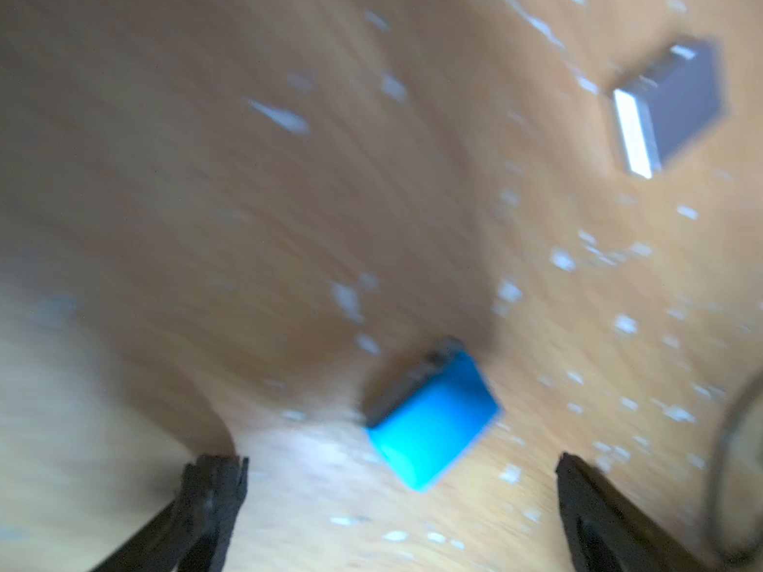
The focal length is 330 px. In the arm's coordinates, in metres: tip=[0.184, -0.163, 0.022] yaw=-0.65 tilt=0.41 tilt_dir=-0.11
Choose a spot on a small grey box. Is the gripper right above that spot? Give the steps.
Small grey box: at (668, 105)
Going straight down, the gripper lands at: (382, 450)
Offset right in the image ~ 0.103 m
Offset up in the image ~ 0.101 m
Image right, in the arm's axes = (cos(yaw), sin(yaw)) = (cos(-0.65), sin(-0.65)) = (0.796, -0.605)
Image up, in the arm's axes = (-sin(yaw), cos(yaw)) = (0.605, 0.796)
Move = offset right * image right + offset up * image up = 0.103 * (0.796, -0.605) + 0.101 * (0.605, 0.796) = (0.143, 0.018) m
New position = tip + move = (0.184, -0.163) + (0.143, 0.018) = (0.327, -0.145) m
Distance to move = sqrt(0.143**2 + 0.018**2) = 0.144 m
Lined up (within 0.02 m)? 0.144 >= 0.02, so no
